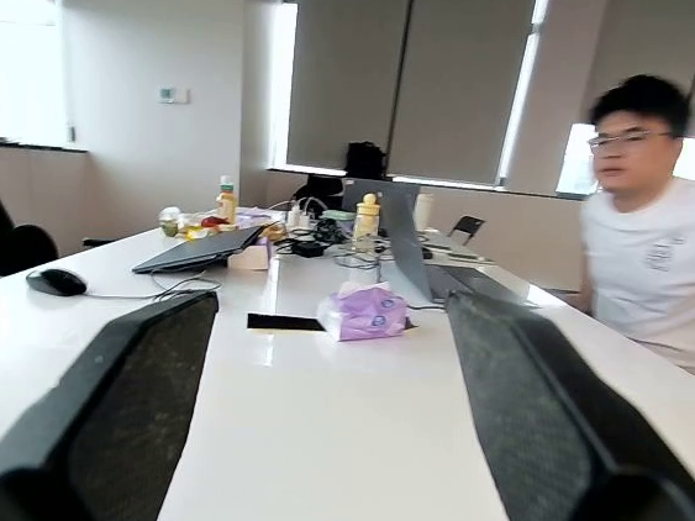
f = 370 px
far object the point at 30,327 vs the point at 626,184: point at 626,184
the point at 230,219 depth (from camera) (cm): 125.3
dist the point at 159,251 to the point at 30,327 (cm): 48.9
